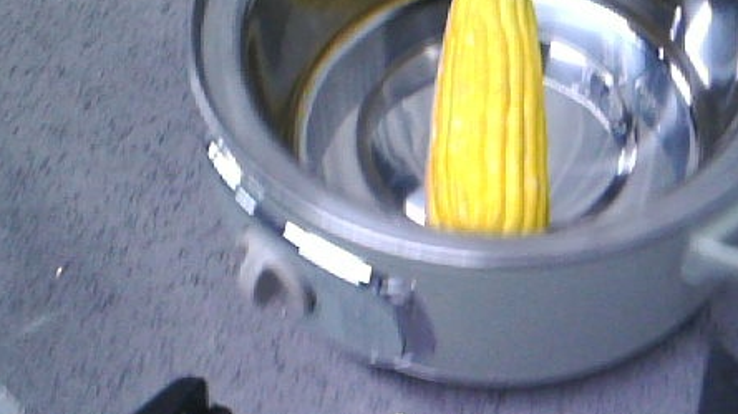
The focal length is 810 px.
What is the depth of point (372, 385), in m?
0.38
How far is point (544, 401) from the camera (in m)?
0.37
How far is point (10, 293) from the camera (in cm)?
40.6
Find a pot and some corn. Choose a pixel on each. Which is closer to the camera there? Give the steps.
Pot: at (514, 279), depth: about 26.4 cm
Corn: at (493, 96), depth: about 33.9 cm
Depths: 26.4 < 33.9
Answer: pot
